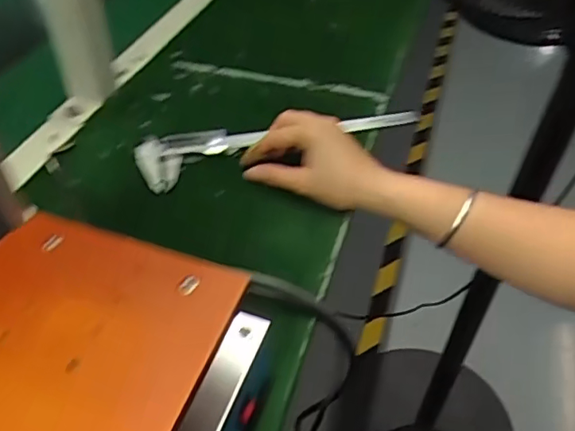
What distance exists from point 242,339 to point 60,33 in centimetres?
41.2

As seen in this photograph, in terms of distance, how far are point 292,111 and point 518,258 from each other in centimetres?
22.6

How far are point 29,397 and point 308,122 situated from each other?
0.334 metres

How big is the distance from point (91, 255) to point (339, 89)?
405mm

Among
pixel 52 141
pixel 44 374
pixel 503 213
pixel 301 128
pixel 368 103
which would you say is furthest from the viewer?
pixel 368 103

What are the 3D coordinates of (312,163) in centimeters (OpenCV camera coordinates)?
(2.1, -4.6, 47.5)

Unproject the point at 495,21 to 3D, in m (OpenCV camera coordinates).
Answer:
(0.237, -0.221, 0.627)

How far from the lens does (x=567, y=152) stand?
1.825ft

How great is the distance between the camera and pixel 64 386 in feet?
0.773

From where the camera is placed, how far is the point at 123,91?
610mm

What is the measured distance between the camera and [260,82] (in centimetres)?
63.8

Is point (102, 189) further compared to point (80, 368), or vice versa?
point (102, 189)

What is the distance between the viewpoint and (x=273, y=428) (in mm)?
343

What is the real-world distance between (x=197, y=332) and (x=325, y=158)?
0.795 ft

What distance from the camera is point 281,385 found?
0.358 m

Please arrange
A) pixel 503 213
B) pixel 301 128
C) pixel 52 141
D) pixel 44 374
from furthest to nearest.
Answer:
pixel 52 141, pixel 301 128, pixel 503 213, pixel 44 374

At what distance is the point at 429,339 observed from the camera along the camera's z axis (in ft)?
3.794

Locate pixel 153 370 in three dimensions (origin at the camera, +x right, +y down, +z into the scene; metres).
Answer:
(-0.063, 0.073, 0.251)

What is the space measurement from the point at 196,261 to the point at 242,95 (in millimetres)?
394

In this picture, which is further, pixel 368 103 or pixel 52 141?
pixel 368 103

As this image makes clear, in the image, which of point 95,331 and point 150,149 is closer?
point 95,331

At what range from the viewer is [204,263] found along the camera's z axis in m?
0.284

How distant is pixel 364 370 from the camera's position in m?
1.171
